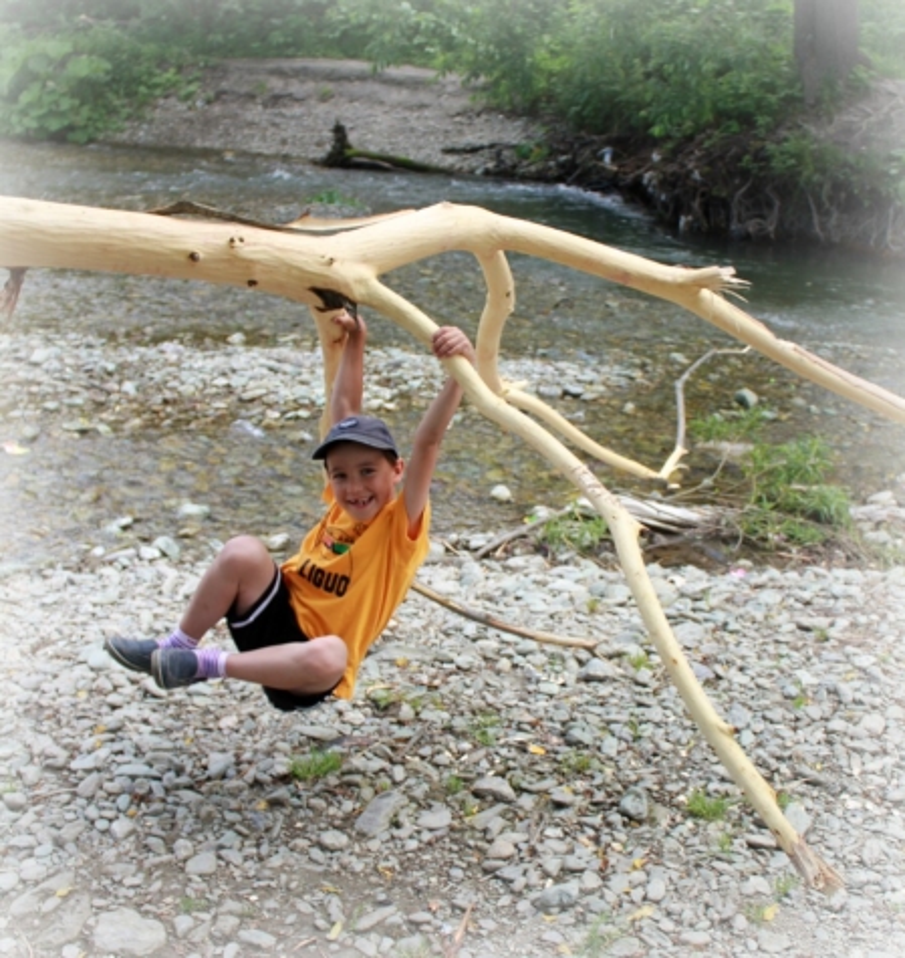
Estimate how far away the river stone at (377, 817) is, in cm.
327.7
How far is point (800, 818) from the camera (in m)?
3.323
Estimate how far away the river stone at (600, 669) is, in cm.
412.9
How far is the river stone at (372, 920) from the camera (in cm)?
286.3
